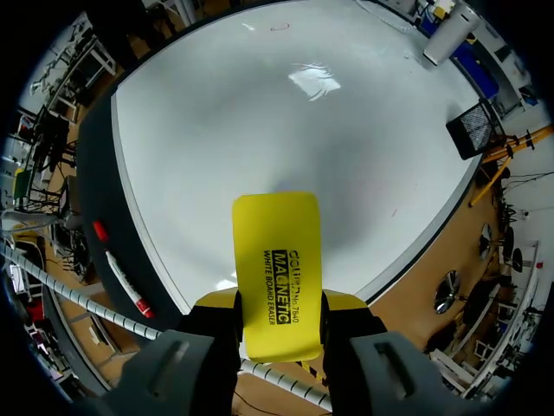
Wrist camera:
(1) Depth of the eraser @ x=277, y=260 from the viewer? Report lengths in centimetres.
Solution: Roughly 9 cm
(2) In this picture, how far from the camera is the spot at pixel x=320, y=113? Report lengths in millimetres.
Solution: Roughly 193 mm
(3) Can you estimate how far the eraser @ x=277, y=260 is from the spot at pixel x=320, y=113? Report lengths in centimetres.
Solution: Roughly 18 cm
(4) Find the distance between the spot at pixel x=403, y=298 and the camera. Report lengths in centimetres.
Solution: Roughly 20 cm
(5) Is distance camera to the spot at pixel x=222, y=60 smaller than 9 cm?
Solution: No
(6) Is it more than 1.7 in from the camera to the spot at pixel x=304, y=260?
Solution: Yes
